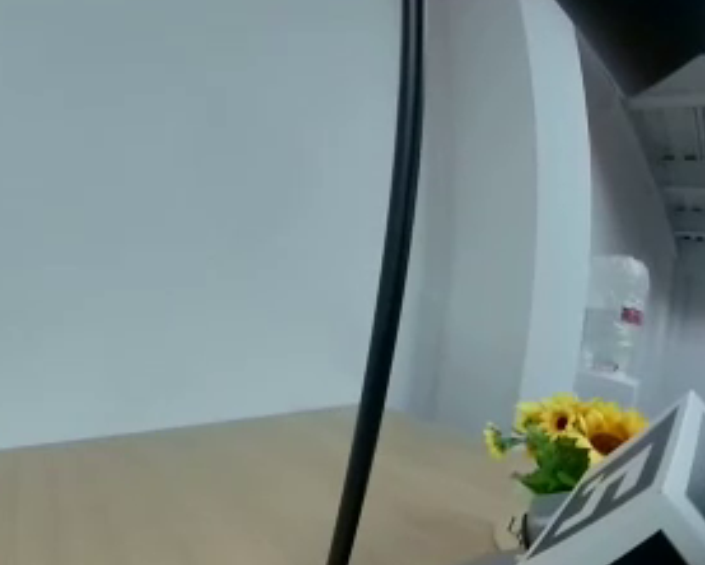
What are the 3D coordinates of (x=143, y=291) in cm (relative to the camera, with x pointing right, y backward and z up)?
(-32.7, -56.2, 0.1)

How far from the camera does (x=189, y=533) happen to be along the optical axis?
278 mm

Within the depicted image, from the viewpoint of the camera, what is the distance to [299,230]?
0.781 m

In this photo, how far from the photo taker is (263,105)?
73.8cm

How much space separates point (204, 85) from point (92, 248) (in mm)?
354

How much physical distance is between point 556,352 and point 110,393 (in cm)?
115.9

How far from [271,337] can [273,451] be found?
0.256 meters

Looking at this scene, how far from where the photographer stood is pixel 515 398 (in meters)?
0.972

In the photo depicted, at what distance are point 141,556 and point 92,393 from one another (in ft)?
1.157

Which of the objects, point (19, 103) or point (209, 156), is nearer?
point (19, 103)

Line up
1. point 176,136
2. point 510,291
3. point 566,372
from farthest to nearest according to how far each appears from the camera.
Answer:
point 566,372, point 510,291, point 176,136

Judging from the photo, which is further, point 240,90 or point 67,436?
point 240,90

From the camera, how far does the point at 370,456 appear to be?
6.42 inches

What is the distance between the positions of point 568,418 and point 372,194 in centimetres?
70.7

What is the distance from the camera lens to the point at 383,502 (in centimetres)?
40.2

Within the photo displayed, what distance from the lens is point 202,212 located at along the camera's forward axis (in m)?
0.641

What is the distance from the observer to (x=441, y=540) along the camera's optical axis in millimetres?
332

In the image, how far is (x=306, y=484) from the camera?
0.424 m

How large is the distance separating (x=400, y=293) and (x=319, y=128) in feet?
2.425

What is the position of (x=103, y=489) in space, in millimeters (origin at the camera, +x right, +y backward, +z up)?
(-278, -325, -224)

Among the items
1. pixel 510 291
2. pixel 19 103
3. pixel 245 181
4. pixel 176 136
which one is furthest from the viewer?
pixel 510 291

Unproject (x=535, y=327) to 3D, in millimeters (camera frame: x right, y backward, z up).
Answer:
(477, -1009, -95)

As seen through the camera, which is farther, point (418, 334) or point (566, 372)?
point (566, 372)
